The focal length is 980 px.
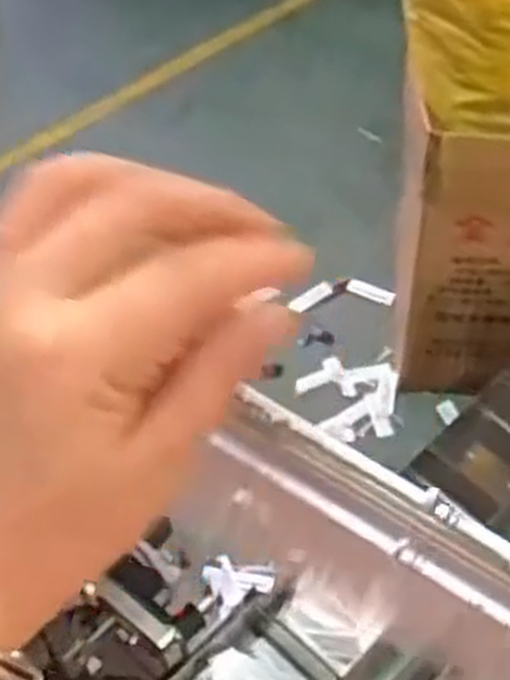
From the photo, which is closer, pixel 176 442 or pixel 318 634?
pixel 176 442

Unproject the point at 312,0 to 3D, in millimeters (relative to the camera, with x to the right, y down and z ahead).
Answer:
(140, -794, 2387)

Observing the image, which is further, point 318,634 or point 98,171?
point 318,634

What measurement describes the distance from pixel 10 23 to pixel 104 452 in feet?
7.995

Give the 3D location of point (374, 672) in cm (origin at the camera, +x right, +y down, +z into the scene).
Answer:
(13.7, 38.2, 109.9)

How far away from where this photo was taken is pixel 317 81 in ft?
7.539

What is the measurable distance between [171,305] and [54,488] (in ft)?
0.177

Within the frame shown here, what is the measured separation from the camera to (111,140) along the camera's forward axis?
92.73 inches

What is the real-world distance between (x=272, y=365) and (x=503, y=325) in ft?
1.398

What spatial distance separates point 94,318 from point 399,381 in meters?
1.499

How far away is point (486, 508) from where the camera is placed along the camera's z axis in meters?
1.205

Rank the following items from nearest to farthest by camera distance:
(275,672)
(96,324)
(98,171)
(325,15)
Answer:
(96,324), (98,171), (275,672), (325,15)

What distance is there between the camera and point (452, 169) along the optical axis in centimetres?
136.0

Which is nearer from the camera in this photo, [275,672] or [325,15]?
[275,672]

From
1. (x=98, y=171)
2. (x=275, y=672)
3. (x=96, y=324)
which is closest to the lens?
(x=96, y=324)

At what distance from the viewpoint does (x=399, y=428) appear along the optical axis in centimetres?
171.5

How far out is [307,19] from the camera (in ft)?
7.782

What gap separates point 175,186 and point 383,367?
1497 mm

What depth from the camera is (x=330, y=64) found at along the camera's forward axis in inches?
90.68

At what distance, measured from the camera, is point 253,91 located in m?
2.348

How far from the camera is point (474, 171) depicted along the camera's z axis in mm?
1366

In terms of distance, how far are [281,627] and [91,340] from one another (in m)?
0.925

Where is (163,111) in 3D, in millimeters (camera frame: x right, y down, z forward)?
(-209, -531, 2388)
